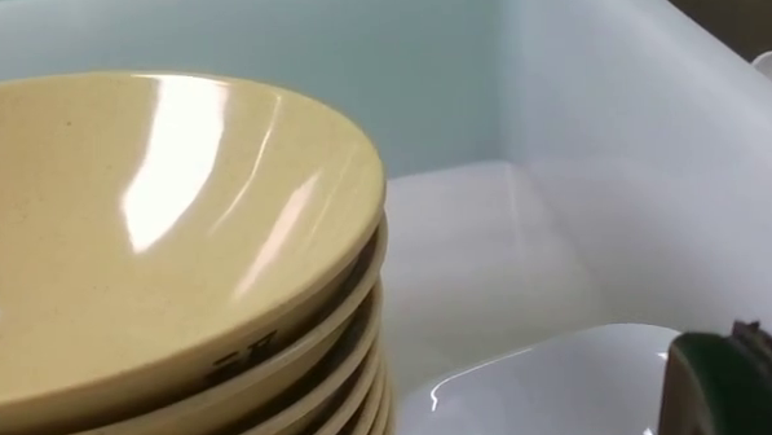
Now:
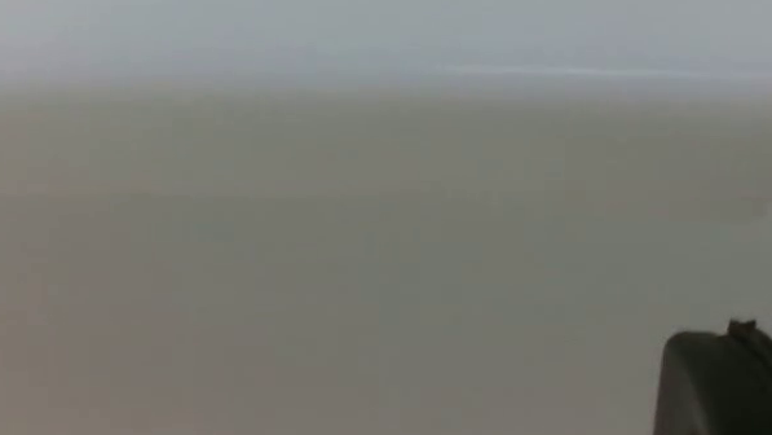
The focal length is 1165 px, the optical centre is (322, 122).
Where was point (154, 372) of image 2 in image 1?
out of view
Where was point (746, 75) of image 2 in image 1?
out of view
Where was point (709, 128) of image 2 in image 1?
out of view
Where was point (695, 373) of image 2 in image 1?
on the gripper
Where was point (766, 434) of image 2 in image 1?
on the gripper
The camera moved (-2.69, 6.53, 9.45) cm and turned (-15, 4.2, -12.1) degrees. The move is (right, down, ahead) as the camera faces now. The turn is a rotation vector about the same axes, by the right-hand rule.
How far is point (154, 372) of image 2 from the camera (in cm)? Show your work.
Match in image 1: out of view, so can't triangulate
Depth ≈ 20.2 cm
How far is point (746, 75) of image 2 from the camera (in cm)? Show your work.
Match in image 1: out of view, so can't triangulate
Depth ≈ 14.8 cm
